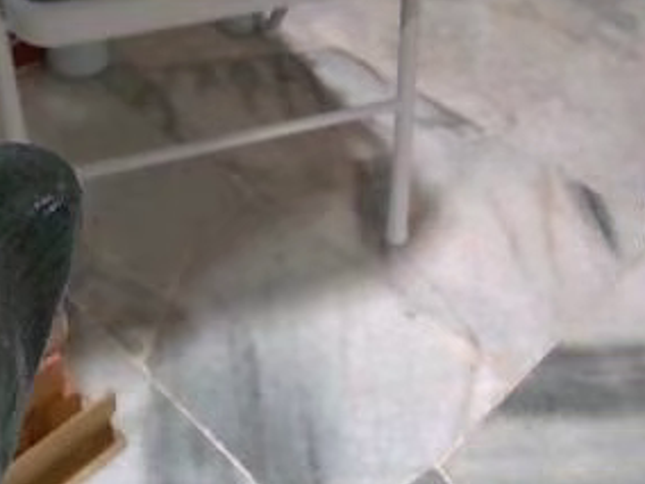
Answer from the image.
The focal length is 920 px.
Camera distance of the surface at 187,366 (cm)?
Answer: Around 95.6 centimeters.
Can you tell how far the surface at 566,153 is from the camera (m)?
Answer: Around 1.216 meters.
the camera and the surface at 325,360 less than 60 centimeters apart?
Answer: Nope.
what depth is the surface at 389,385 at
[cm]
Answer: Around 96.8 centimeters.
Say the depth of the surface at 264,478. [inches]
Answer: Around 35.2 inches.
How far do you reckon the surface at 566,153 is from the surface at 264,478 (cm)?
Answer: Around 59.6 centimeters.
